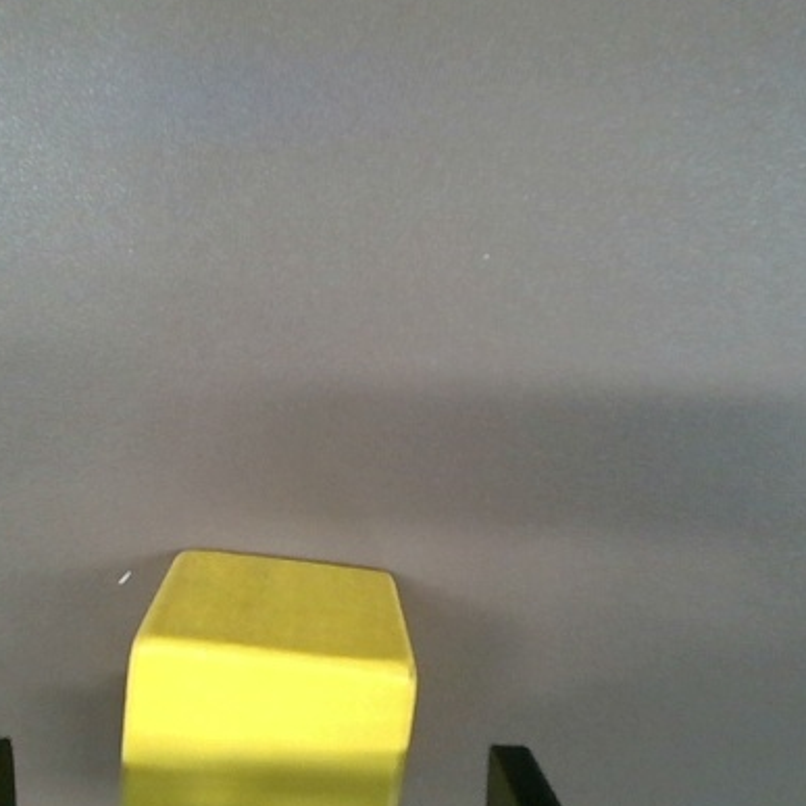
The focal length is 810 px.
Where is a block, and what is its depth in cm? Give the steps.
Position in the image: (271, 682)
Endpoints: (126, 711), (408, 740)
Span in the image = √((408 − 126)² + (740 − 711)²) = 283 px
Real span ≈ 4.9 cm
Distance = focal length × real span / span in the image = 810 × 4.9 / 283 = 14.0 cm
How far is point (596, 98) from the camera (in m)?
0.16
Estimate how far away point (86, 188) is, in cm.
16.5
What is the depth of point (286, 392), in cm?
17.5
